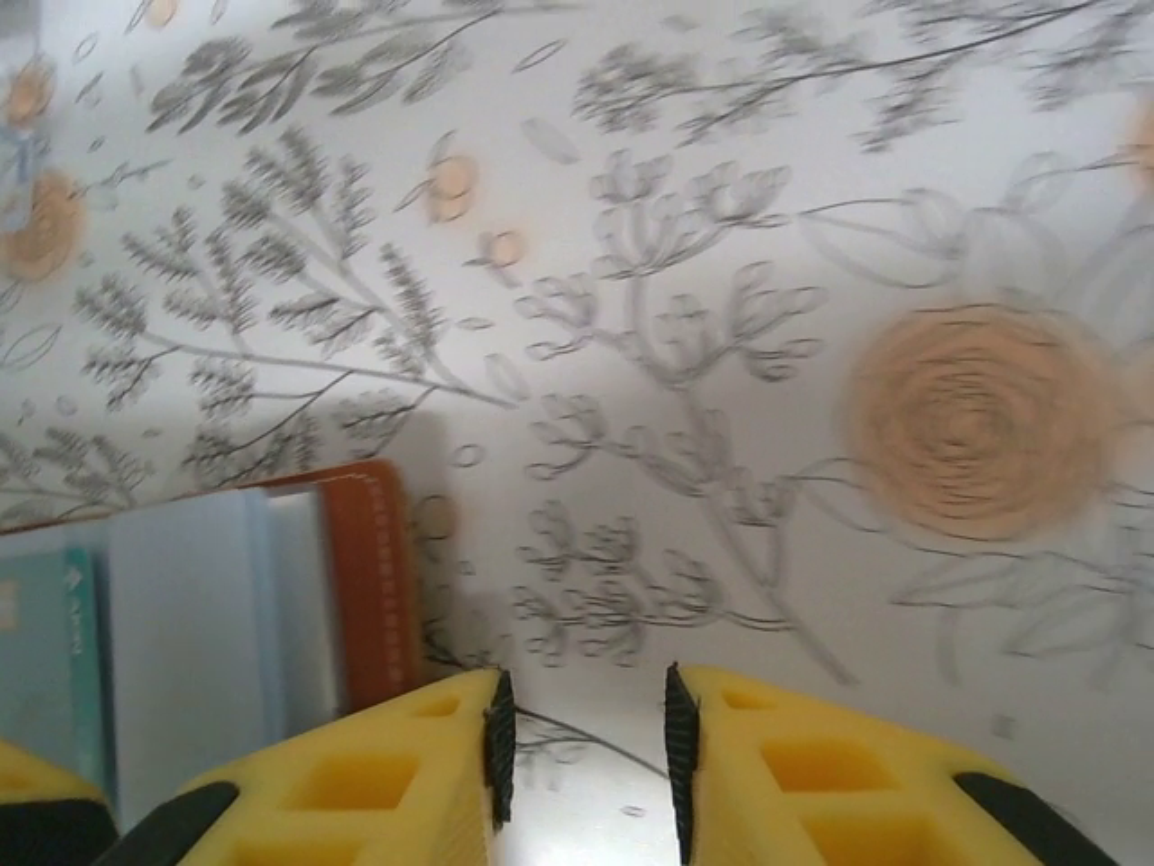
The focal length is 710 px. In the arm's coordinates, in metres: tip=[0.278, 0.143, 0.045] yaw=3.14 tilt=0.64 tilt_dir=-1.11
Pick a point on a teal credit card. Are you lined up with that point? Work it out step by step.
Teal credit card: pixel (45, 650)
Going straight down, the gripper lands at: (649, 654)
Error right in the picture ≈ -0.115 m
Error up in the picture ≈ 0.001 m
Picture right, in the arm's axes = (cos(yaw), sin(yaw)) = (cos(3.14), sin(3.14)) = (-1.000, 0.002)
Picture up, in the arm's axes = (-sin(yaw), cos(yaw)) = (-0.002, -1.000)
Move = error right * picture right + error up * picture up = -0.115 * (-1.000, 0.002) + 0.001 * (-0.002, -1.000) = (0.115, -0.001) m
New position = tip + move = (0.278, 0.143) + (0.115, -0.001) = (0.393, 0.142) m
Length of the move = sqrt(0.115^2 + (-0.001)^2) = 0.115 m
Lined up (within 0.02 m)? 0.115 >= 0.02, so no
